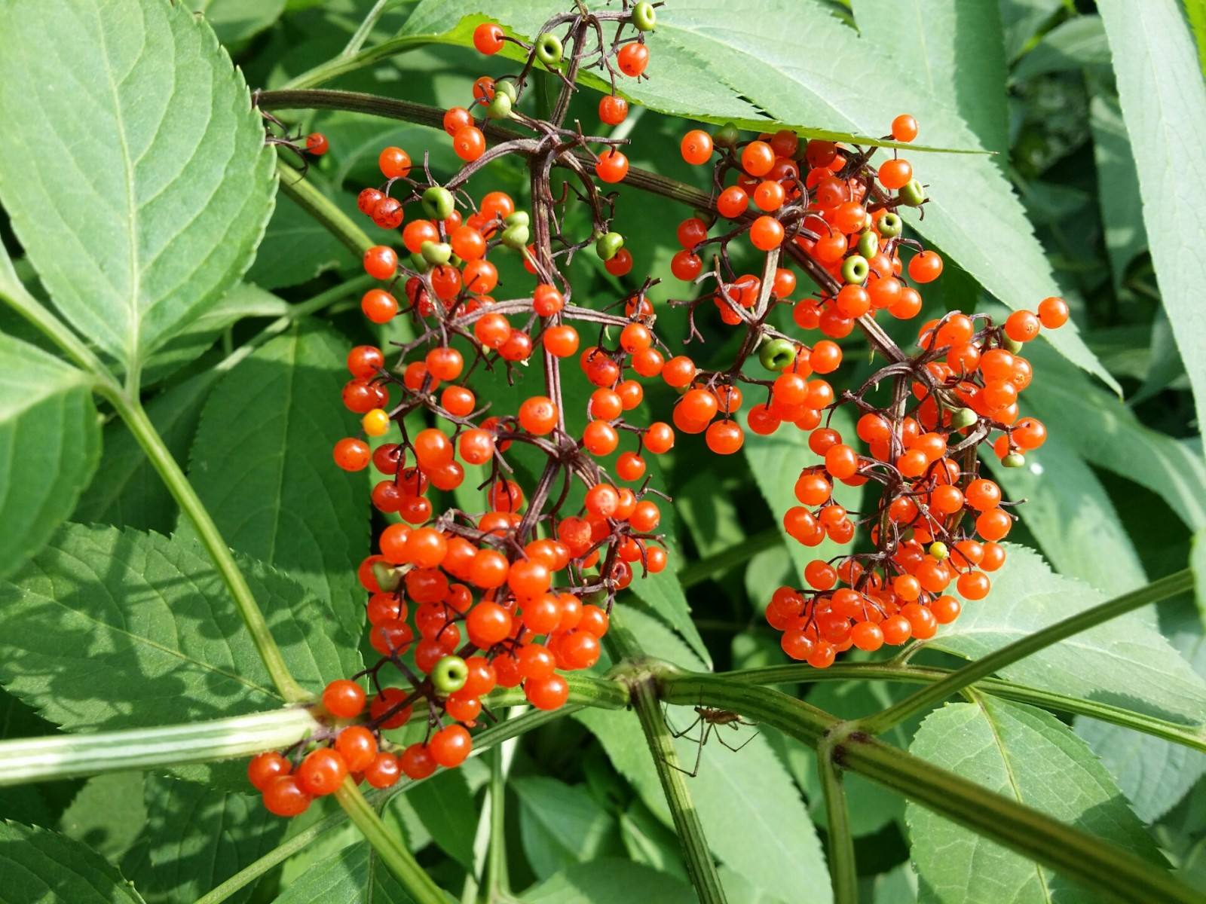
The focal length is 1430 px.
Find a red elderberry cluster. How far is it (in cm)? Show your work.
Pixel: (890, 434)
Edges: (779, 135), (934, 632)
Size in pixels = sqrt((934 - 779)**2 + (632 - 135)**2) = 521 px
Physical size ~ 7.0 cm
Depth = focal length * physical size / size in pixels = 1430 * 7.0 / 521 = 19.2 cm
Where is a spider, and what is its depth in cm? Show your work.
Pixel: (708, 727)
Edges: (663, 759), (755, 722)
Size in pixels = sqrt((755 - 663)**2 + (759 - 722)**2) = 99 px
Physical size ~ 1.5 cm
Depth = focal length * physical size / size in pixels = 1430 * 1.5 / 99 = 21.7 cm
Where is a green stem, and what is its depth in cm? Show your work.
Pixel: (1026, 650)
Edges: (860, 727), (1191, 572)
Size in pixels = sqrt((1191 - 860)**2 + (727 - 572)**2) = 365 px
Physical size ~ 4.2 cm
Depth = focal length * physical size / size in pixels = 1430 * 4.2 / 365 = 16.5 cm
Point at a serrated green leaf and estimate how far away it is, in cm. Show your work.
Pixel: (287, 465)
Edges: (263, 347), (353, 634)
Size in pixels = sqrt((353 - 263)**2 + (634 - 347)**2) = 301 px
Physical size ~ 4.9 cm
Depth = focal length * physical size / size in pixels = 1430 * 4.9 / 301 = 23.3 cm
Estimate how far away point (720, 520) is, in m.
0.30
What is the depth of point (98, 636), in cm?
19.0
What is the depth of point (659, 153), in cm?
29.4
